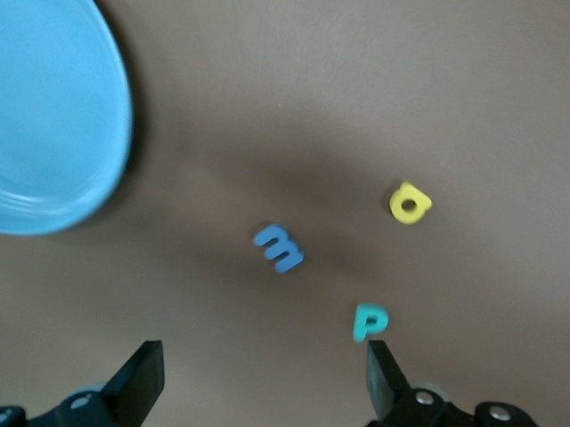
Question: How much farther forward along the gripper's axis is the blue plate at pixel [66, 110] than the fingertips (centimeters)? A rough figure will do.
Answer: 8 centimeters

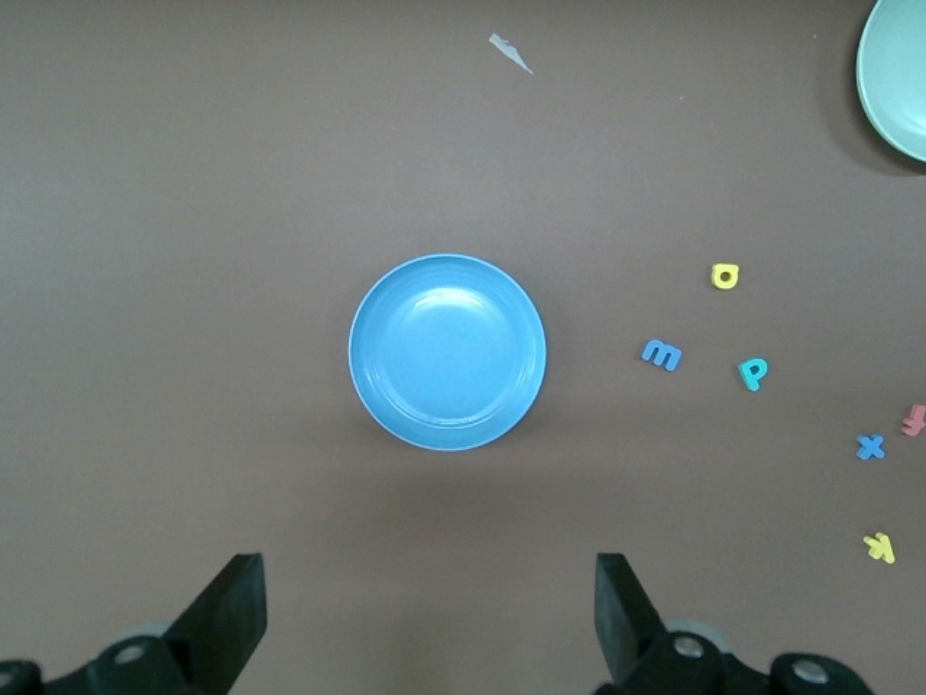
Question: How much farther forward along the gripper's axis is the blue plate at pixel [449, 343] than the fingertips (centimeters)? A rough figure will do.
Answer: 42 centimeters

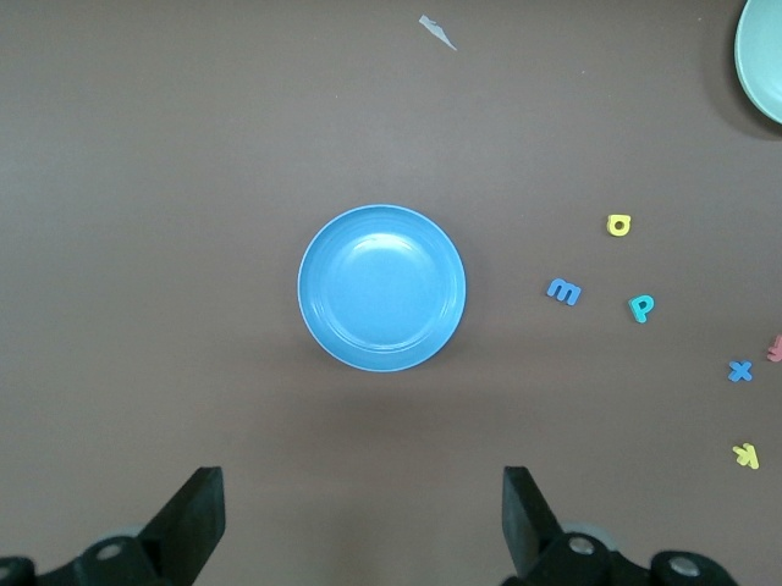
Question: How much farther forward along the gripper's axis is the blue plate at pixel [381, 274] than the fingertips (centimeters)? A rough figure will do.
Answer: 41 centimeters

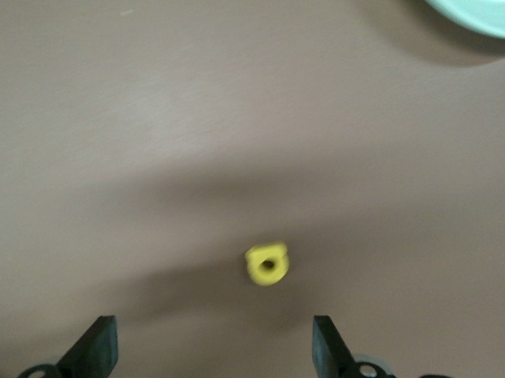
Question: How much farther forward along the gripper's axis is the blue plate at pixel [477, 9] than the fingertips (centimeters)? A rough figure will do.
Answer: 6 centimeters

